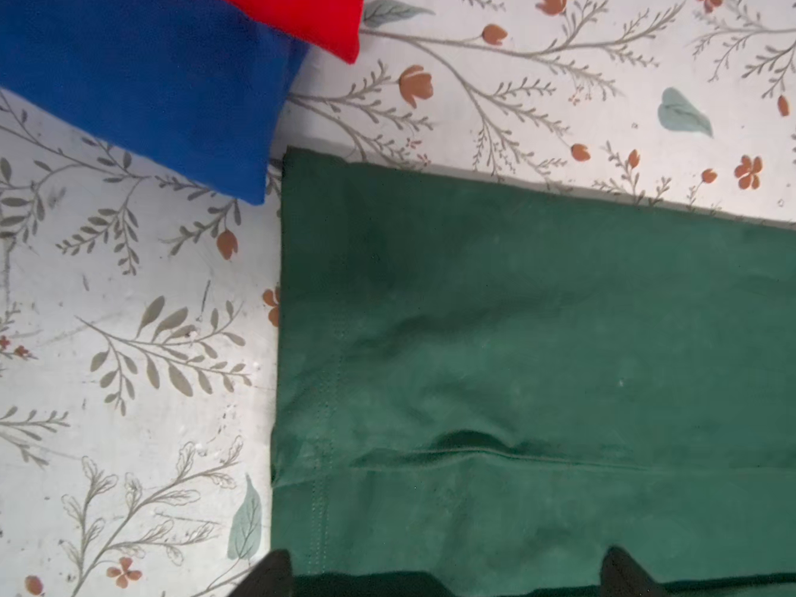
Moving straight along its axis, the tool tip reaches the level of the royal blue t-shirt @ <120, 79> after 0.079 m.
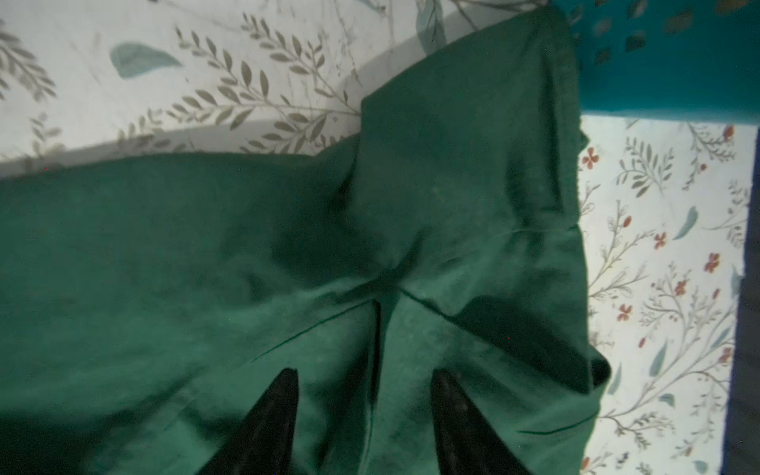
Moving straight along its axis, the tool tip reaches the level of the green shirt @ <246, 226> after 0.040 m.
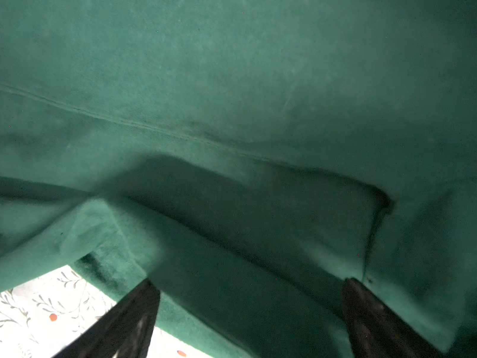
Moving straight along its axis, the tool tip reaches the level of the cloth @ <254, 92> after 0.054 m.
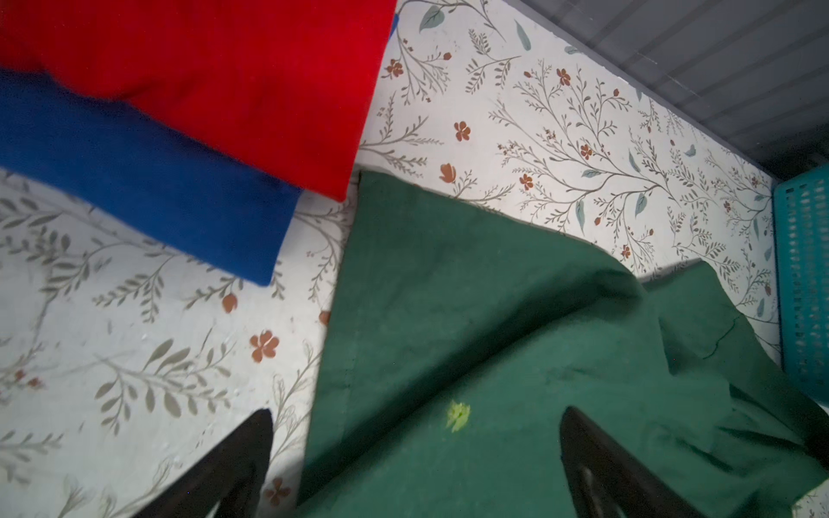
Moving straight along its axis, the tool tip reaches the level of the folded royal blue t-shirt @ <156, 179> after 0.071 m.
